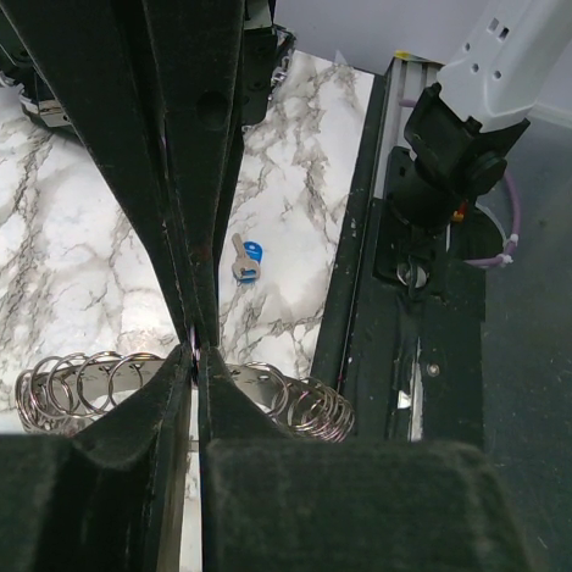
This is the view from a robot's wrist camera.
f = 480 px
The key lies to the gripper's right.
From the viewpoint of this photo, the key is 0.44 meters away.
